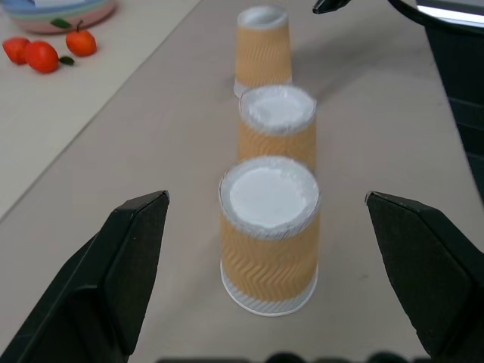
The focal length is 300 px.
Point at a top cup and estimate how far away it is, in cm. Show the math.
Location: (262, 57)
Endpoints: (235, 52), (290, 48)
Span in pixels = √((290 − 235)² + (52 − 48)²) = 55 px
Real span ≈ 5.7 cm
Distance = focal length × real span ÷ span in pixels = 300 × 5.7 ÷ 55 = 31.1 cm
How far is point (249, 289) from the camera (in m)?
0.166
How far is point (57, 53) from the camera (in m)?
0.419
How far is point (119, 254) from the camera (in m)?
0.064
